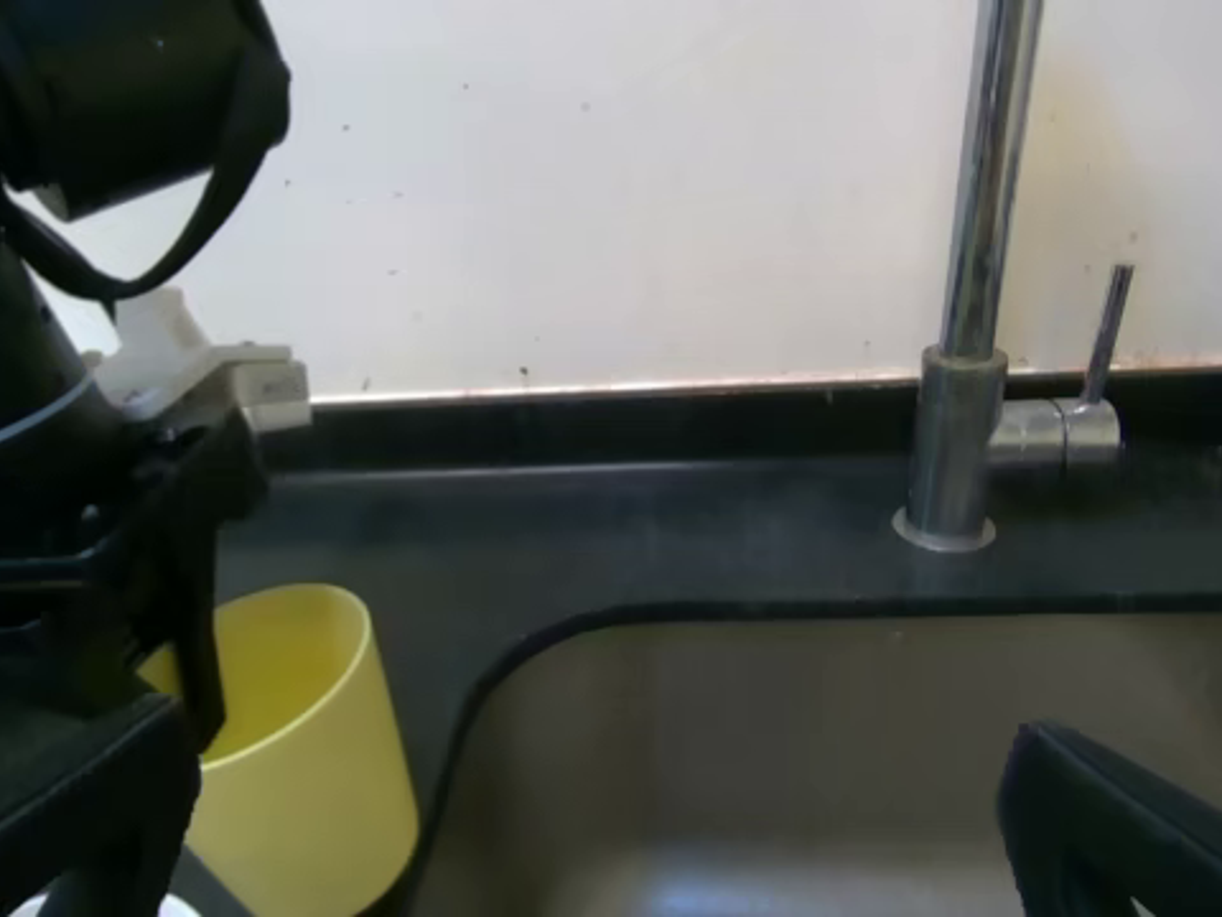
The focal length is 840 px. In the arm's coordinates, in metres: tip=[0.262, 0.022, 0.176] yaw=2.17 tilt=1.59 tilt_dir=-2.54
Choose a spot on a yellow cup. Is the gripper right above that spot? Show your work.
Yellow cup: at (301, 831)
Where the gripper would land: below the image
Gap right in the image ≈ -0.090 m
Gap up in the image ≈ 0.070 m
Image right, in the arm's axes = (cos(yaw), sin(yaw)) = (cos(2.17), sin(2.17)) = (-0.564, 0.826)
Image up, in the arm's axes = (-sin(yaw), cos(yaw)) = (-0.826, -0.564)
Move = gap right × image right + gap up × image up = -0.090 × (-0.564, 0.826) + 0.070 × (-0.826, -0.564) = (-0.007, -0.114) m
Target = tip + move = (0.262, 0.022) + (-0.007, -0.114) = (0.255, -0.092) m
Distance to move = √((-0.007)² + (-0.114)²) = 0.114 m
Lined up (within 0.02 m)? 0.114 ≥ 0.02, so no
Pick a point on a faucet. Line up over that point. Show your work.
Faucet: at (981, 434)
Where the gripper would land: below the image
Gap right in the image ≈ 0.149 m
Gap up in the image ≈ 0.259 m
Image right, in the arm's axes = (cos(yaw), sin(yaw)) = (cos(2.17), sin(2.17)) = (-0.564, 0.826)
Image up, in the arm's axes = (-sin(yaw), cos(yaw)) = (-0.826, -0.564)
Move = gap right × image right + gap up × image up = 0.149 × (-0.564, 0.826) + 0.259 × (-0.826, -0.564) = (-0.298, -0.023) m
Target = tip + move = (0.262, 0.022) + (-0.298, -0.023) = (-0.036, -0.001) m
Distance to move = √((-0.298)² + (-0.023)²) = 0.299 m
Lined up before the move (within 0.02 m)? 0.299 ≥ 0.02, so no
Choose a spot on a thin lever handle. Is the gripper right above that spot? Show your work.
Thin lever handle: at (1123, 268)
Where the gripper would land: below the image
Gap right in the image ≈ 0.208 m
Gap up in the image ≈ 0.274 m
Image right, in the arm's axes = (cos(yaw), sin(yaw)) = (cos(2.17), sin(2.17)) = (-0.564, 0.826)
Image up, in the arm's axes = (-sin(yaw), cos(yaw)) = (-0.826, -0.564)
Move = gap right × image right + gap up × image up = 0.208 × (-0.564, 0.826) + 0.274 × (-0.826, -0.564) = (-0.344, 0.017) m
Target = tip + move = (0.262, 0.022) + (-0.344, 0.017) = (-0.082, 0.039) m
Distance to move = √((-0.344)² + 0.017²) = 0.344 m
Lined up (within 0.02 m)? 0.344 ≥ 0.02, so no
